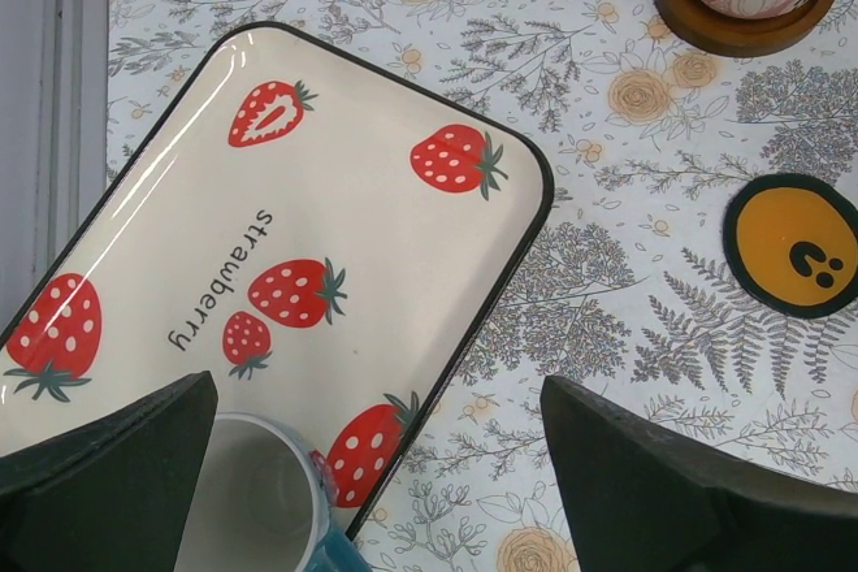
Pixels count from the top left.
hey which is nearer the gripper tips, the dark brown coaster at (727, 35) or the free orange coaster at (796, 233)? The nearer one: the free orange coaster.
